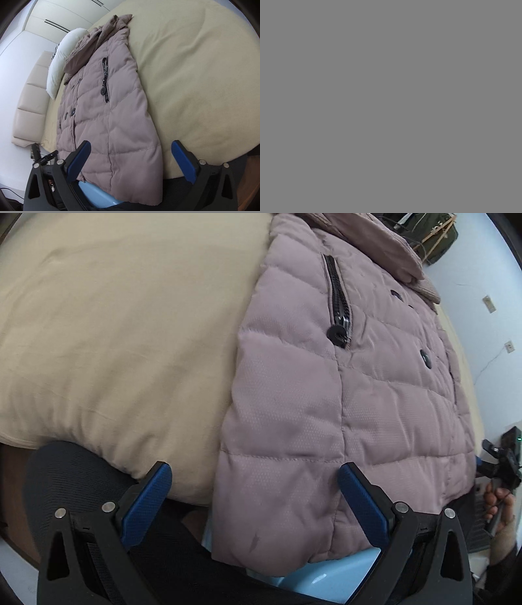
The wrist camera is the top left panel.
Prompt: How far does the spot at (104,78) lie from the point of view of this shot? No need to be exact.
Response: roughly 20 cm

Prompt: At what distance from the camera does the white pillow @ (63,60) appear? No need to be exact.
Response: roughly 74 cm

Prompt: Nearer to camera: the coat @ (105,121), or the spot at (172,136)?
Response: the spot at (172,136)

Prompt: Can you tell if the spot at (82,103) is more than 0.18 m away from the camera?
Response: yes

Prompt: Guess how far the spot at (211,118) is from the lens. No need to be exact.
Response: roughly 8 cm

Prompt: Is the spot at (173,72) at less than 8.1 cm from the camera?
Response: no

